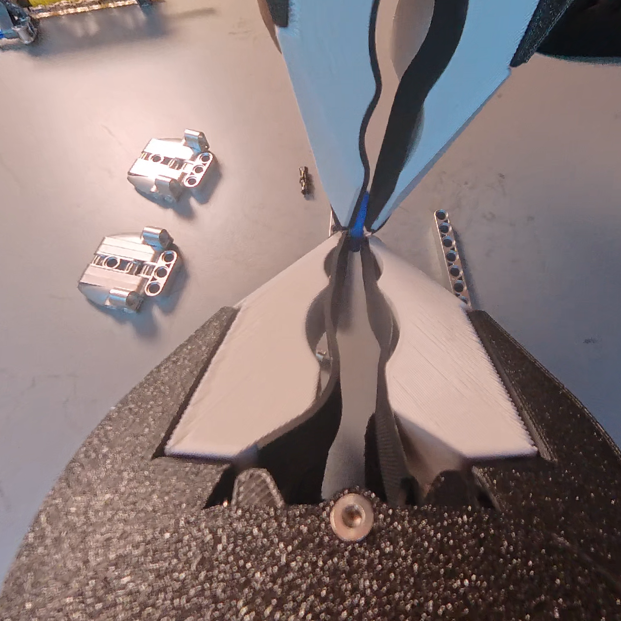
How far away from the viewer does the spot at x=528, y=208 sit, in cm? Around 18.6 cm.
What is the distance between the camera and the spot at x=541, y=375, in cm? Looks like 7.4 cm.
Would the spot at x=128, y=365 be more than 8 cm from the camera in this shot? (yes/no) yes
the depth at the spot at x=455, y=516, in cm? 5.3 cm, roughly.
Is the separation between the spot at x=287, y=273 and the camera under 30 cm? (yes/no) yes
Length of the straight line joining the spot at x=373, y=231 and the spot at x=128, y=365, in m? ~0.120 m
